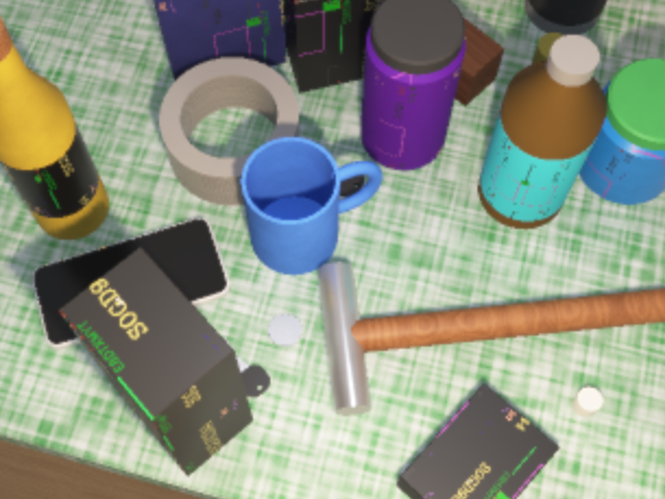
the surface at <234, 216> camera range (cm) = 76.6
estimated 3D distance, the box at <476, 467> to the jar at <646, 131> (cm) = 26.1
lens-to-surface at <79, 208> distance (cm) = 72.0
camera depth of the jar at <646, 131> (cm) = 68.8
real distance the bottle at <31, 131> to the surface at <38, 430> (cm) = 22.1
